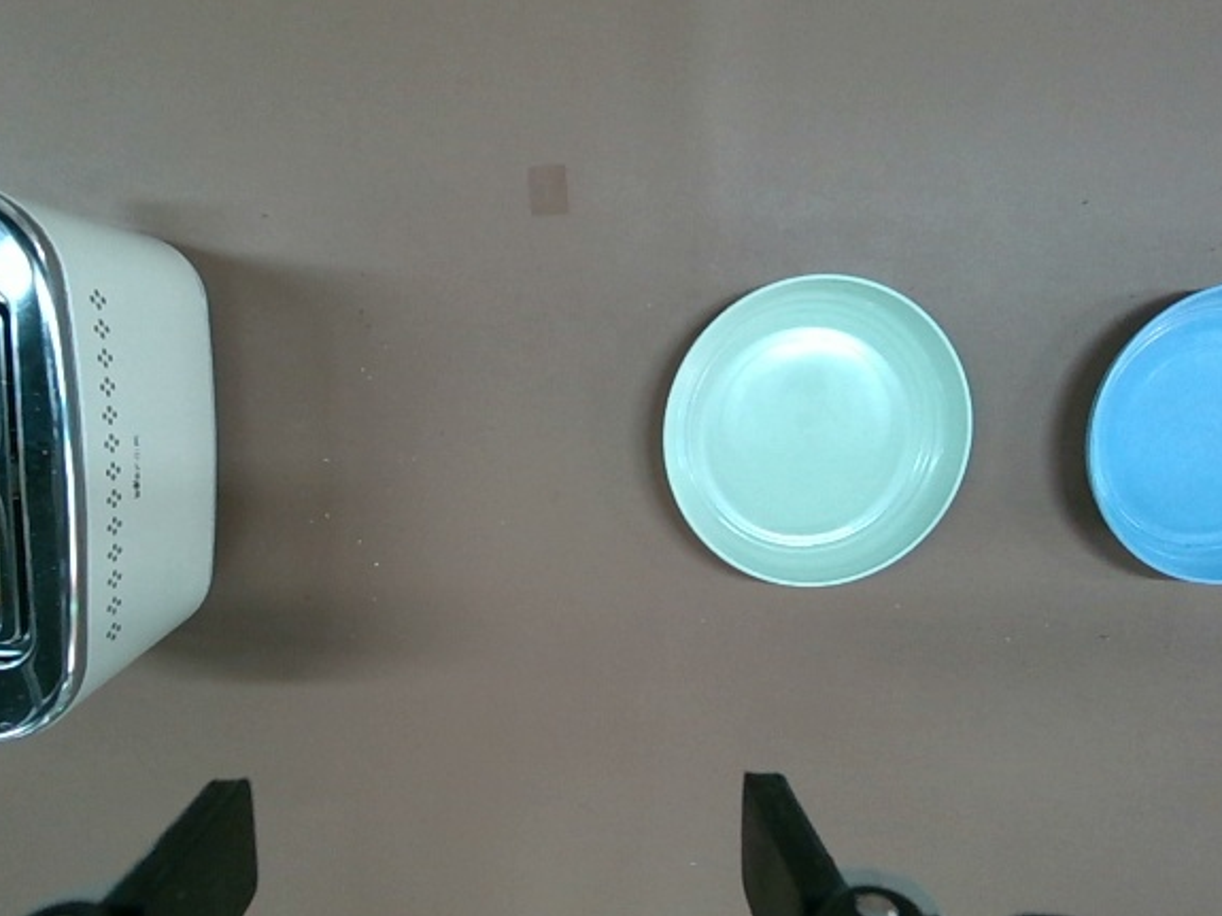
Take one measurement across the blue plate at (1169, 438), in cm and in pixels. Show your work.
True span ≈ 16.7 cm
Edge pixels: (1157, 315), (1157, 570)
Apparent span = 570 - 315 = 255 px
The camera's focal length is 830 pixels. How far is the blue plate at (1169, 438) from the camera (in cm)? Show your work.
Distance = focal length · true span / apparent span = 830 · 16.7 / 255 = 54.4 cm
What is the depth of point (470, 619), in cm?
55.7
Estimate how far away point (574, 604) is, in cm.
55.8
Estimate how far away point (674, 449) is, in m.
0.527
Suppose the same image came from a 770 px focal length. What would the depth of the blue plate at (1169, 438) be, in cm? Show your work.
Distance = focal length · true span / apparent span = 770 · 16.7 / 255 = 50.4 cm
